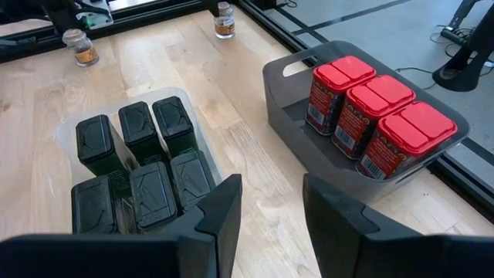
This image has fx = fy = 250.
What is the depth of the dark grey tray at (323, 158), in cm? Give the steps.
Physical span ≈ 20.2 cm
Edges: (265, 65), (422, 167)
Span in pixels = √((422 - 265)² + (167 - 65)²) = 187 px
Distance from the camera = focal length · physical span / span in pixels = 250 · 20.2 / 187 = 27.0 cm
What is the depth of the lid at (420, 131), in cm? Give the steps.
Physical span ≈ 4.8 cm
Edges: (404, 107), (431, 148)
Span in pixels = √((431 - 404)² + (148 - 107)²) = 49 px
Distance from the camera = focal length · physical span / span in pixels = 250 · 4.8 / 49 = 24.5 cm
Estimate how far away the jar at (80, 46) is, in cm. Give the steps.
Physical span ≈ 3.6 cm
Edges: (73, 51), (90, 40)
Span in pixels = √((90 - 73)² + (51 - 40)²) = 20 px
Distance from the camera = focal length · physical span / span in pixels = 250 · 3.6 / 20 = 45.0 cm
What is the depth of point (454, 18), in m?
2.13
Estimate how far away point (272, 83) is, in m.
0.34
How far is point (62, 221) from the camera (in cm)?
27.8
